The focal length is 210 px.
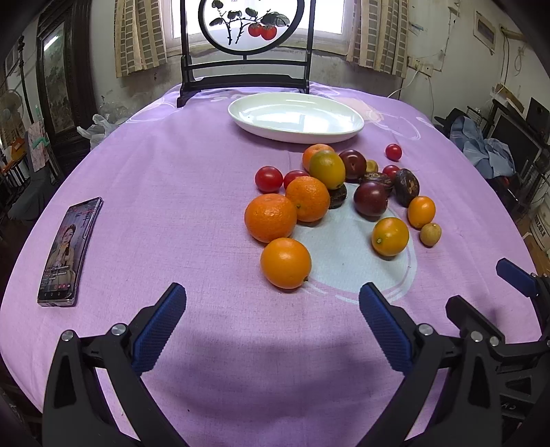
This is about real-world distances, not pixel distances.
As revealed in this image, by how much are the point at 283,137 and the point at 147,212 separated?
0.205m

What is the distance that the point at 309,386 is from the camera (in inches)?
4.46

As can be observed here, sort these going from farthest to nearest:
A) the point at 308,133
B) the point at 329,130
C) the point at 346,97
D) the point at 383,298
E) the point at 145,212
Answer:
the point at 346,97 → the point at 329,130 → the point at 308,133 → the point at 145,212 → the point at 383,298

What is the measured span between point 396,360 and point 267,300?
110 mm

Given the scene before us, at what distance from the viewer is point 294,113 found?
39.9cm

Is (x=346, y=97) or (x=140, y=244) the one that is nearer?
(x=140, y=244)

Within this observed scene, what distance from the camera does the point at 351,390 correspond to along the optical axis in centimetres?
10.8

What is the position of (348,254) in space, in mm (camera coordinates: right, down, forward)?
(71, 26, 185)

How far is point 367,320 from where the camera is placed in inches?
3.79

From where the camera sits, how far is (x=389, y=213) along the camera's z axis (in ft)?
0.740

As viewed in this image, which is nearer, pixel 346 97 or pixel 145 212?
pixel 145 212

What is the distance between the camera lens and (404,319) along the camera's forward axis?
0.231 ft

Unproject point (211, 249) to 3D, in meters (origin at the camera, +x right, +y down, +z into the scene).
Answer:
(-0.055, 0.021, 0.186)

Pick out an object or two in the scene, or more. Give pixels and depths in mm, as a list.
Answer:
- small tan fruit (429,235): 184 mm

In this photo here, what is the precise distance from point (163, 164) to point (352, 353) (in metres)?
0.321

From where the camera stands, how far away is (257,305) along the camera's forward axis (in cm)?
15.4

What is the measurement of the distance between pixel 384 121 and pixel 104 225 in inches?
22.91

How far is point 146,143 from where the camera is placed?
0.315 meters
